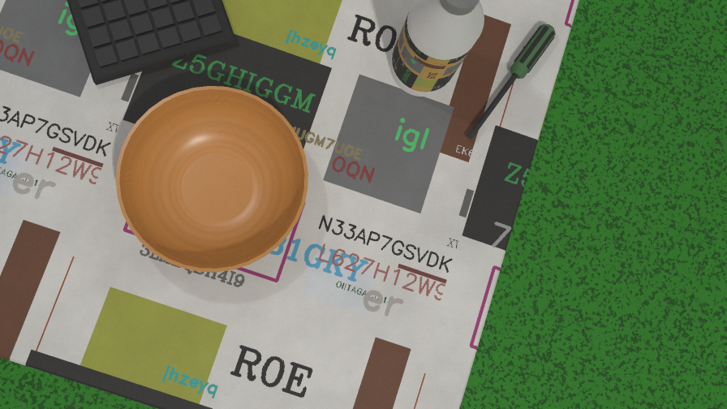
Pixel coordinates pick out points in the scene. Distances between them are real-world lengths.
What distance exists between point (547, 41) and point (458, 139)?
0.409ft

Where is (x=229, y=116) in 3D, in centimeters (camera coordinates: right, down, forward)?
(-11.8, -7.7, 71.3)

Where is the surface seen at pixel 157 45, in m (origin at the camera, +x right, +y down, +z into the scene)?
(-0.182, -0.140, 0.719)

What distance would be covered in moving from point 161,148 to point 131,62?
84 millimetres

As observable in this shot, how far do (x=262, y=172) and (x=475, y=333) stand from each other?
23.7 cm

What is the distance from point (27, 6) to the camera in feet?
2.393

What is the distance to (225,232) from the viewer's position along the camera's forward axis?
0.710 m

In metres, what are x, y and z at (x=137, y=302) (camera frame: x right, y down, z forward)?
(-0.194, 0.084, 0.698)

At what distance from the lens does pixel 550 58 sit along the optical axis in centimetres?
77.4

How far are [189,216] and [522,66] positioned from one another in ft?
1.089

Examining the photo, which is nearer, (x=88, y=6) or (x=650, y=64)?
(x=88, y=6)

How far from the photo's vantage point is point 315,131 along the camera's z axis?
2.423 feet

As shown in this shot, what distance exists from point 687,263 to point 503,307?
0.420 metres

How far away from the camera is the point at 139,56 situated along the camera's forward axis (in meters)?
0.718

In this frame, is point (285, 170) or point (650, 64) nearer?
point (285, 170)

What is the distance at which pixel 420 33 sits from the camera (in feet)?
2.079

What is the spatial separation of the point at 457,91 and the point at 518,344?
3.388 ft

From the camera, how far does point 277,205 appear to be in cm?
70.9

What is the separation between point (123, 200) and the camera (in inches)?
26.21

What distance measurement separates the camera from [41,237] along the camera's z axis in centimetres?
69.8
